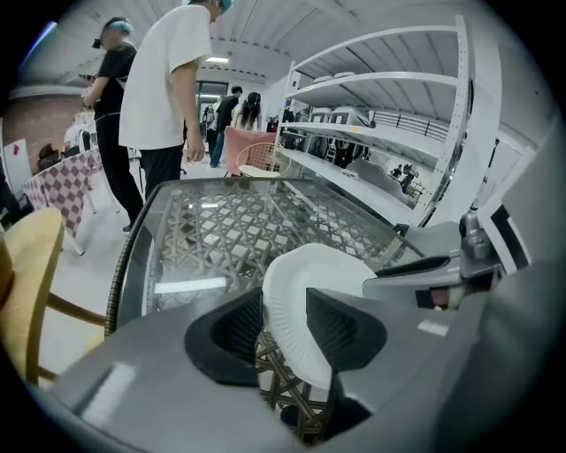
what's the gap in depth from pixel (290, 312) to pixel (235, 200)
~22.6cm
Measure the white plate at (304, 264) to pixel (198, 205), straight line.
~27.0cm
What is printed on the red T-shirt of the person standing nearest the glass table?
The T-shirt of the person nearest the glass table is white, not red, and no print can be seen on it.
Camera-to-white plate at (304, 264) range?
~12.5cm
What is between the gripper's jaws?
A white plate with a ridged rim is between the gripper's black jaws.
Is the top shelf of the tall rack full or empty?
The top shelf of the rack looks empty.
